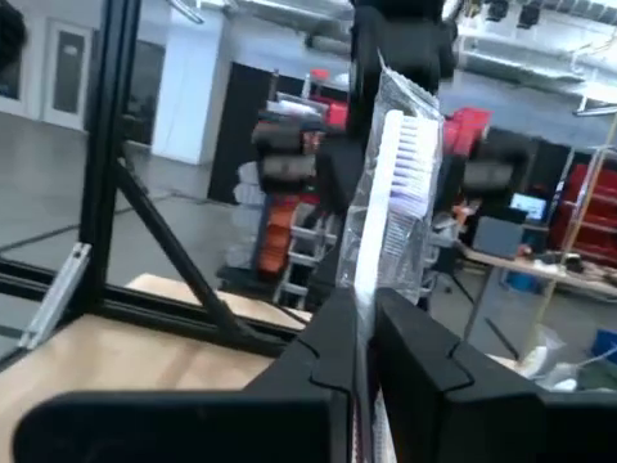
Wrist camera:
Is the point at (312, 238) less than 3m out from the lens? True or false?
true
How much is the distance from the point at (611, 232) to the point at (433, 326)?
about 5.21m
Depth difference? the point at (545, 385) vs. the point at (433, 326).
about 0.30m
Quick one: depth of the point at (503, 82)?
about 4.49m
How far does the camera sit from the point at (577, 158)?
about 4.46m
